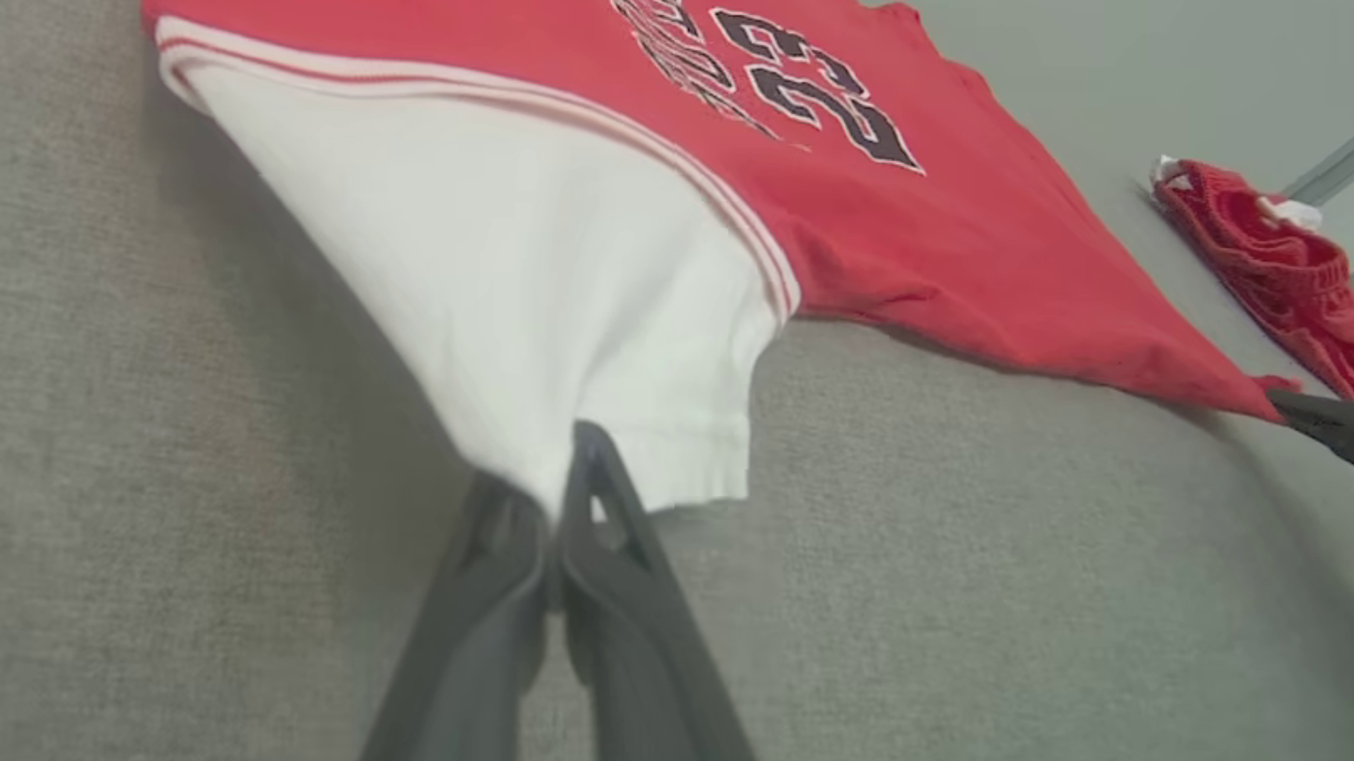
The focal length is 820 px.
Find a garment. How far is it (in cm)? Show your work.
Pixel: (1279, 262)
Endpoints: (1253, 317), (1338, 248)
Span in pixels = √((1338 - 1253)² + (317 - 248)²) = 109 px
True span ≈ 5.5 cm
Distance = focal length · true span / span in pixels = 820 · 5.5 / 109 = 41.4 cm
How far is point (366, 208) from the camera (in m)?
0.138
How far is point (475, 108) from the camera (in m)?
0.174
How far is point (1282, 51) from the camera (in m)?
0.860
